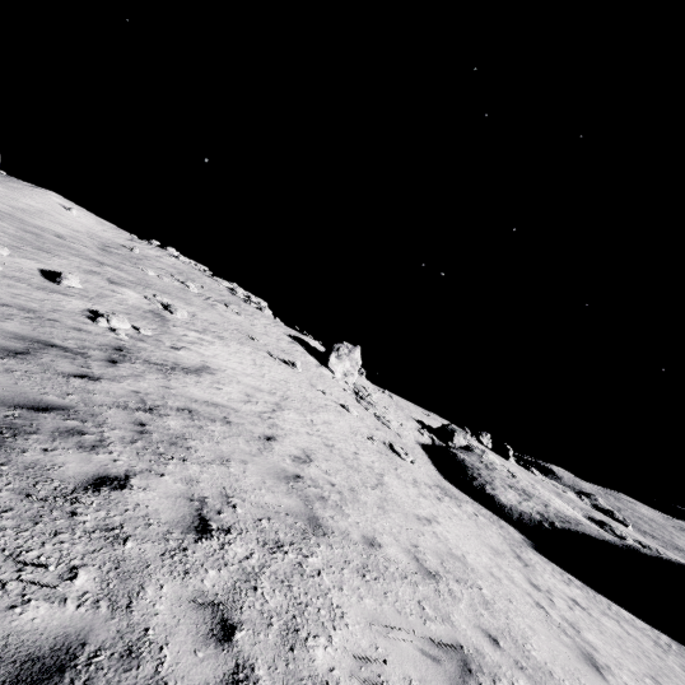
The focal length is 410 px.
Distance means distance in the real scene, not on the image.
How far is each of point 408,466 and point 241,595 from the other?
56.9 ft

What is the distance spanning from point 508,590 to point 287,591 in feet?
21.5

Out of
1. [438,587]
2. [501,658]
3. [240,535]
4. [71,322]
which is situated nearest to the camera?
[240,535]

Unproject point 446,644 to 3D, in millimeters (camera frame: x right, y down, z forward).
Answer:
(1170, 3411, 4514)

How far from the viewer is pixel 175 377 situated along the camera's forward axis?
11.2 meters

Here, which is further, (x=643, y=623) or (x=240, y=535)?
(x=643, y=623)

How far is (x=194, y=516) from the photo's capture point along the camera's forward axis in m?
4.31

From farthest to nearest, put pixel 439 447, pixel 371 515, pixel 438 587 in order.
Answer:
pixel 439 447 > pixel 371 515 > pixel 438 587

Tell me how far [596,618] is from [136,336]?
52.9ft

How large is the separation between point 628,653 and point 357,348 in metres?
27.0

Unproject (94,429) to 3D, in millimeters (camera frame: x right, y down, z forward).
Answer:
(-3226, 1154, 5333)

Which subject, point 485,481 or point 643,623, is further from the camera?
point 485,481

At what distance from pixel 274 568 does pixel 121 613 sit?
1728 mm

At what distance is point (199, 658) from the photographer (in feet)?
8.63

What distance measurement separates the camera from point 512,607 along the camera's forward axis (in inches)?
280

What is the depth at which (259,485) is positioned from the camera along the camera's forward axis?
6.25 metres

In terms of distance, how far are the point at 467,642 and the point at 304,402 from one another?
14.3 metres

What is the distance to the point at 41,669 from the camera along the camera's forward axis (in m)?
2.13

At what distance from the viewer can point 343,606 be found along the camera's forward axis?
414 centimetres

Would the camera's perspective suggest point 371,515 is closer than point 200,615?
No

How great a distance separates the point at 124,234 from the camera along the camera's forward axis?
126 feet

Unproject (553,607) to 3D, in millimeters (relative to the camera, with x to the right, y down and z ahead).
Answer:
(4809, 6074, 9139)

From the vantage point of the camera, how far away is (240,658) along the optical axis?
9.12 feet
